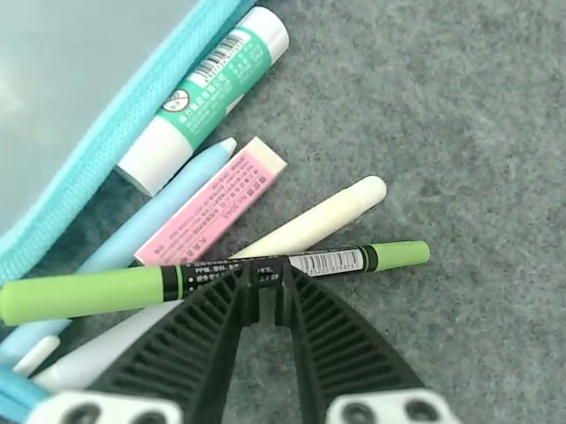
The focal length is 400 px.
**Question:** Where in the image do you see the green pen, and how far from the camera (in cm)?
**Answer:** (89, 292), 11.3 cm

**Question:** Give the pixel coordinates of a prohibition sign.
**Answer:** (181, 100)

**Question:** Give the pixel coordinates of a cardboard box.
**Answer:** I don't see the cardboard box anywhere in the frame.

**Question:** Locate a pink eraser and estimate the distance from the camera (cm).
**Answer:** (212, 212), 13.8 cm

